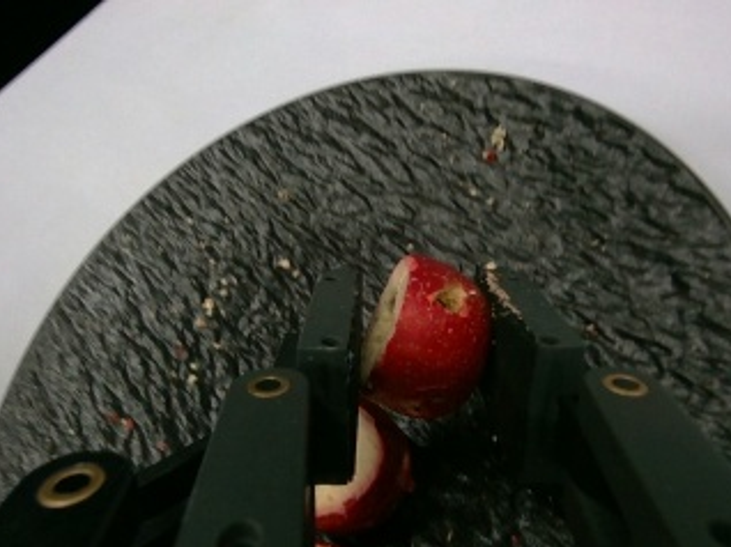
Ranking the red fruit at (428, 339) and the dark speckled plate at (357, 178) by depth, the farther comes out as the dark speckled plate.
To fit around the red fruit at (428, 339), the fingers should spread 0.020 metres.
